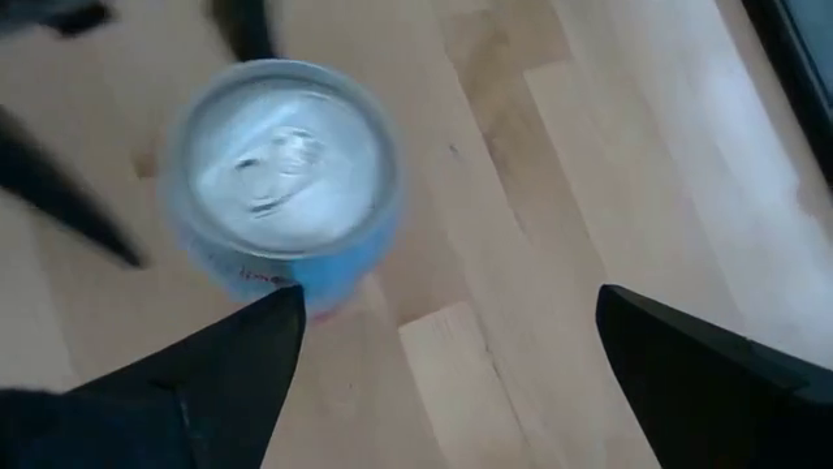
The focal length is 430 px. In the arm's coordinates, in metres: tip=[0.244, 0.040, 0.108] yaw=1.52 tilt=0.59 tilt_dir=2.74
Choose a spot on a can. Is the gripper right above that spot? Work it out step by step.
Can: at (284, 103)
Spot straight below the gripper: (383, 310)
Offset right in the picture: about -0.046 m
Offset up in the picture: about 0.055 m
Picture right, in the arm's axes = (cos(yaw), sin(yaw)) = (cos(1.52), sin(1.52)) = (0.051, 0.999)
Picture up, in the arm's axes = (-sin(yaw), cos(yaw)) = (-0.999, 0.051)
Move = offset right * picture right + offset up * picture up = -0.046 * (0.051, 0.999) + 0.055 * (-0.999, 0.051) = (-0.057, -0.043) m
New position = tip + move = (0.244, 0.040) + (-0.057, -0.043) = (0.187, -0.003) m
Length of the move = sqrt((-0.057)^2 + (-0.043)^2) = 0.071 m
Lined up (within 0.02 m)? 0.071 >= 0.02, so no
